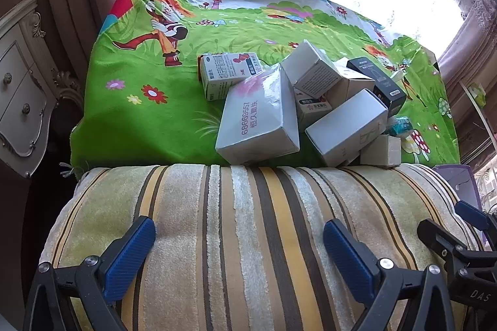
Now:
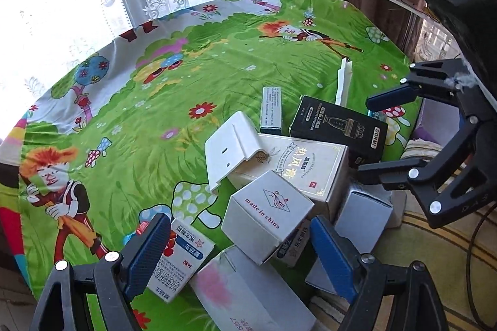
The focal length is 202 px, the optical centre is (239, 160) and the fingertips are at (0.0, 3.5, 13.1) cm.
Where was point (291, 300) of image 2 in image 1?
[294, 116]
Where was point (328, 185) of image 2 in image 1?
[354, 77]
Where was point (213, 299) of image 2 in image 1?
[242, 91]
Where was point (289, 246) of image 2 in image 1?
[309, 103]
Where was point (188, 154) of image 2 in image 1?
[275, 54]
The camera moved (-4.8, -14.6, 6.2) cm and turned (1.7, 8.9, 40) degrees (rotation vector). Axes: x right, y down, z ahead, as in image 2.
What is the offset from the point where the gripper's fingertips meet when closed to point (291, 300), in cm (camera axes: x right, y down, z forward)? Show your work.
Match in image 1: (294, 116)
Lens distortion: too large to triangulate
Depth by eye ≈ 11.4 cm
Right of the camera ≈ 3.7 cm
Down from the camera ≈ 9.9 cm
Offset = (right, down, depth) − fingertips = (3.7, 9.9, 11.4) − (0.0, 3.5, 13.1) = (3.7, 6.4, -1.7) cm
Between the fingers? no
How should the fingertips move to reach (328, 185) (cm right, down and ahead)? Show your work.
Match in image 1: (354, 77)
Lens distortion: too large to triangulate
Depth by eye ≈ 12.6 cm
Right of the camera ≈ 6.0 cm
Down from the camera ≈ 1.7 cm
Offset = (right, down, depth) − fingertips = (6.0, 1.7, 12.6) − (0.0, 3.5, 13.1) = (6.0, -1.8, -0.5) cm
Between the fingers? no
